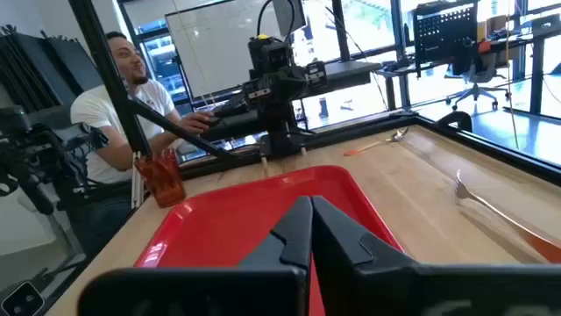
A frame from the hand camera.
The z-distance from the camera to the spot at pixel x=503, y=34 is 244 centimeters.
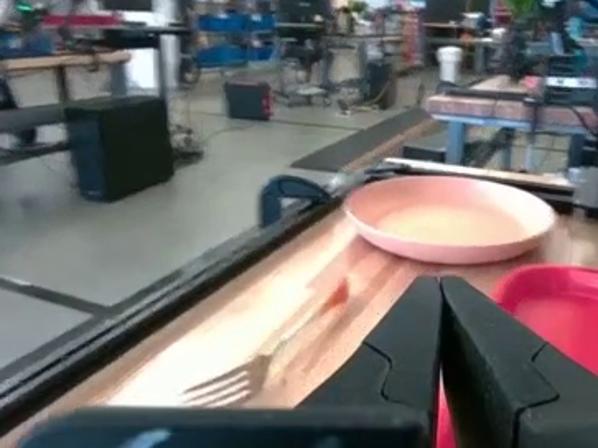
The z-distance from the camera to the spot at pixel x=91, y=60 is 362 centimeters.
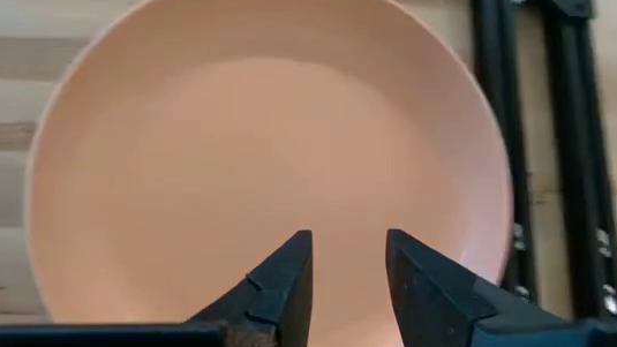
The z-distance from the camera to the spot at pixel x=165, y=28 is 22 centimeters.
